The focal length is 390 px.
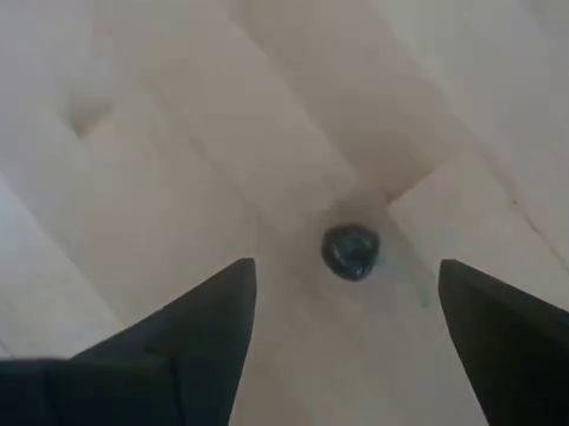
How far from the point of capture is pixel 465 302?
0.291 ft

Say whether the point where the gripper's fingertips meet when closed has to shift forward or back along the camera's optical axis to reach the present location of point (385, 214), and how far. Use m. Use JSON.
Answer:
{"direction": "forward", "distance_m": 0.058}

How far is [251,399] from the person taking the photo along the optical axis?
19.9cm

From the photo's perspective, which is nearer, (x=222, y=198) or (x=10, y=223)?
(x=222, y=198)

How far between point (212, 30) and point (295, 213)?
0.089 metres

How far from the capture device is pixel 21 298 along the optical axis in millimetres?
225

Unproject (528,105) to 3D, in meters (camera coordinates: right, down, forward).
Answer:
(0.097, -0.043, 0.144)

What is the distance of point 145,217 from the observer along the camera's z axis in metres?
0.196

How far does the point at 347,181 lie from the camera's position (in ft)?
0.550

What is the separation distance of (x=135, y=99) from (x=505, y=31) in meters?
0.163

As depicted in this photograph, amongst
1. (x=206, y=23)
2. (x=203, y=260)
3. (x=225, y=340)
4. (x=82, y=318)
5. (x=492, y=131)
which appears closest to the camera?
(x=225, y=340)

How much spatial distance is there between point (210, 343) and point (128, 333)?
13 millimetres

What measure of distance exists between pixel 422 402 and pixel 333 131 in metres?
0.134

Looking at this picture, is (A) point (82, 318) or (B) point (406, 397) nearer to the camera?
(B) point (406, 397)

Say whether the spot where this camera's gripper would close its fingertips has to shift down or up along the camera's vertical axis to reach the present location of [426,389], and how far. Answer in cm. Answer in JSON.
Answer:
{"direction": "down", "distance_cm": 6.6}

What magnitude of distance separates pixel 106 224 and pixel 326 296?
11.7 centimetres

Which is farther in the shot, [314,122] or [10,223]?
[10,223]

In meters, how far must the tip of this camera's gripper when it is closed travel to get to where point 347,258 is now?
0.049

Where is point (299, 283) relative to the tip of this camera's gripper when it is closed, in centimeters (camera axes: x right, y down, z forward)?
(-1.3, 1.5, 7.4)

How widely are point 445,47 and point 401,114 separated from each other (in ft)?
0.101

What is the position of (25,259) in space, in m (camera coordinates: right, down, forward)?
(-0.139, 0.025, 0.219)

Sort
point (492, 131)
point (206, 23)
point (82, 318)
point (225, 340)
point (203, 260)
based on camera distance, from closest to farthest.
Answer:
1. point (225, 340)
2. point (492, 131)
3. point (206, 23)
4. point (203, 260)
5. point (82, 318)

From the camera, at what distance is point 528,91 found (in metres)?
0.143

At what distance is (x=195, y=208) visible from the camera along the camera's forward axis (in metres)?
0.189

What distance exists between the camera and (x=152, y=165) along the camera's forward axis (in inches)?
7.49

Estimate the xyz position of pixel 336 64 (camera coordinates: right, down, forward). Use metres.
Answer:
(0.022, -0.063, 0.160)

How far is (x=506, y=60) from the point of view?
0.471ft
